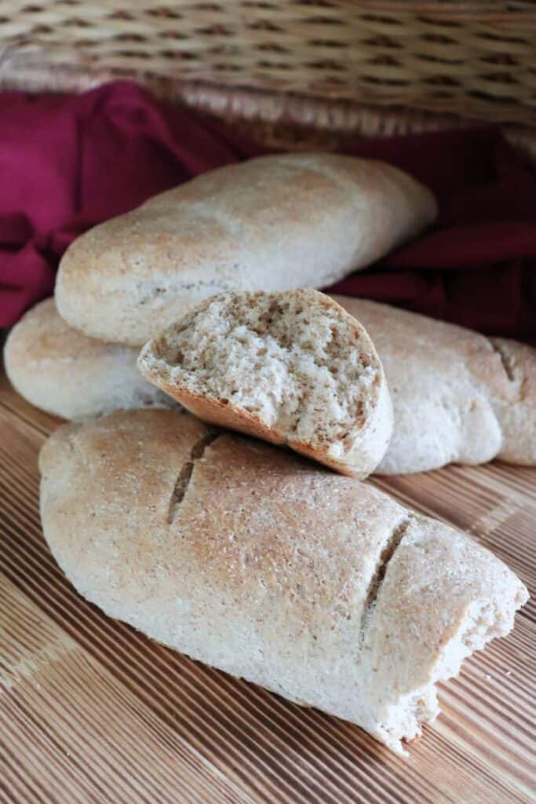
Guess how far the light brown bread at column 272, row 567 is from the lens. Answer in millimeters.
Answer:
514
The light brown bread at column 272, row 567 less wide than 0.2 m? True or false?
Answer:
true
